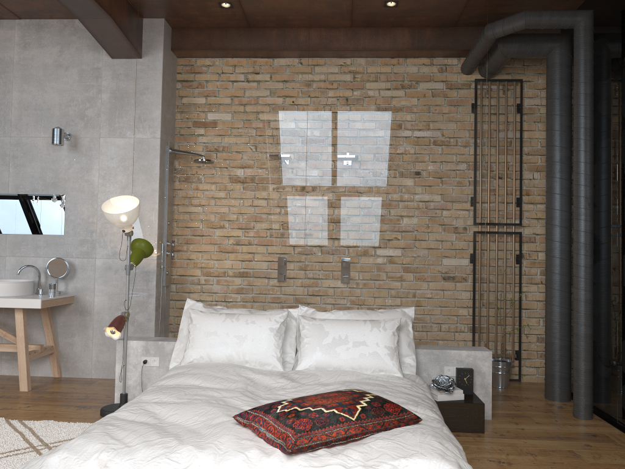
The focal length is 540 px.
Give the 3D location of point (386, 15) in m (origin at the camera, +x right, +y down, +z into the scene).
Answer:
(0.59, -1.75, 4.32)

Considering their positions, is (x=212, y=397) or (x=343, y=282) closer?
(x=212, y=397)

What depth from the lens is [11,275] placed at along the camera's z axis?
16.6 feet

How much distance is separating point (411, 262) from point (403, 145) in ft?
3.04

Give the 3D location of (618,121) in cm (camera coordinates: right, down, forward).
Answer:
(224, -83, 397)

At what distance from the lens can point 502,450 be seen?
3.33 meters

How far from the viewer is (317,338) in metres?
3.68

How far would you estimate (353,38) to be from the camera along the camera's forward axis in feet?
14.2

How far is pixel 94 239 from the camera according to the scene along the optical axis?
5038mm

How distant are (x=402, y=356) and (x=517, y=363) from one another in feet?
6.15

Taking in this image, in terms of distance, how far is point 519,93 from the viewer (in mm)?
5201

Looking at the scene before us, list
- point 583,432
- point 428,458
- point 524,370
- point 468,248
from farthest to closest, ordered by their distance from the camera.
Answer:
point 524,370, point 468,248, point 583,432, point 428,458

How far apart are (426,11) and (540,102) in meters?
1.69

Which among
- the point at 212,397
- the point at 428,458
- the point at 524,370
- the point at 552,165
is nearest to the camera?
the point at 428,458

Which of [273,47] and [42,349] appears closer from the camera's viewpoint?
[273,47]

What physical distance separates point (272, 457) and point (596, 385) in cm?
321

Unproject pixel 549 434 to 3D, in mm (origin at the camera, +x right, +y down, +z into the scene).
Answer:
(1599, 1348, 3650)

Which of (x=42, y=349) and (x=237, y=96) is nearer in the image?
(x=237, y=96)

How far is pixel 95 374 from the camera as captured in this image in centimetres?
499

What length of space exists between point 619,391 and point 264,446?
116 inches

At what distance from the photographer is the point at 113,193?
504 centimetres

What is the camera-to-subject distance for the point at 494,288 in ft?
16.9

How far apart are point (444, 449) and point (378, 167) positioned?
2.51 metres
